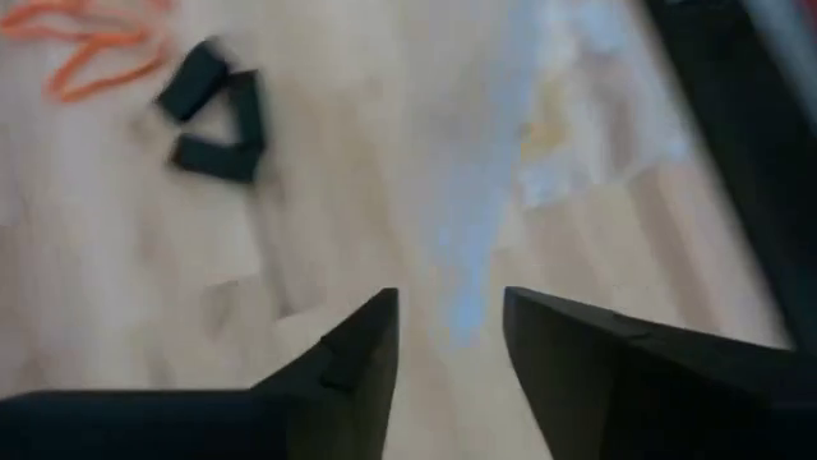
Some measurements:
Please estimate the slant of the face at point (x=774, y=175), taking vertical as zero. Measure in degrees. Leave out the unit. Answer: 83
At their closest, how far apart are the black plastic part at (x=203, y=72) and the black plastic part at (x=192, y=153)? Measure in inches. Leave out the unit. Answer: 0.4
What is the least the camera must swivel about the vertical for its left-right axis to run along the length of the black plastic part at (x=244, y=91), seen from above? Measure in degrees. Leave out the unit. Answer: 82
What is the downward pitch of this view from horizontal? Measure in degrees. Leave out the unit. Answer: 73
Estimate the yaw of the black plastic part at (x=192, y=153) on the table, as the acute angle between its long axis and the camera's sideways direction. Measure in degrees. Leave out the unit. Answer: 13
